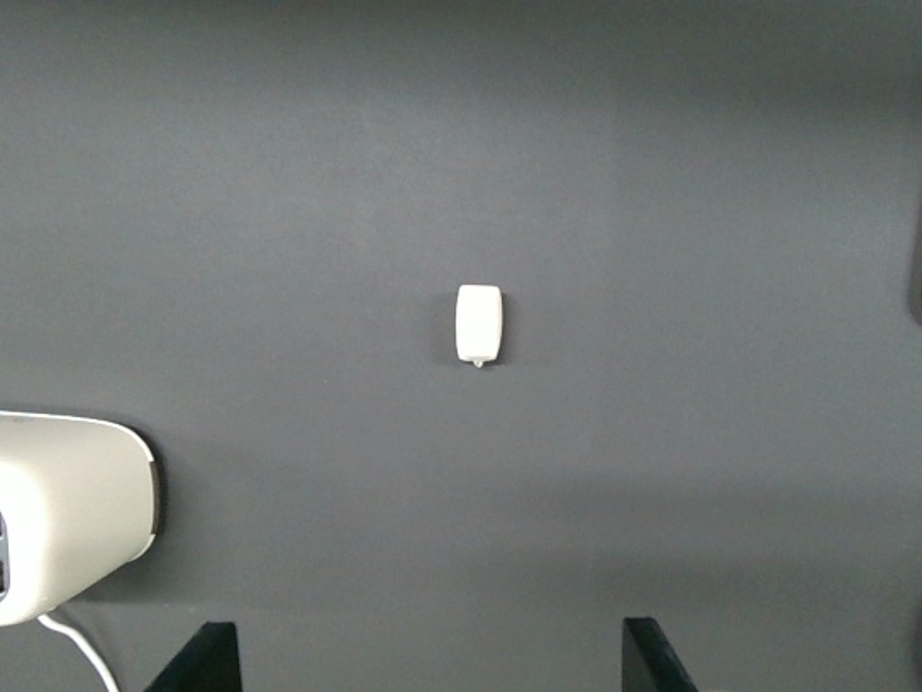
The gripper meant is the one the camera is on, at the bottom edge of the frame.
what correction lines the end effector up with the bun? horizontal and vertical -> Right 1.4 centimeters, up 10.5 centimeters.
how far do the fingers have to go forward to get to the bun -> About 39.1 centimeters.
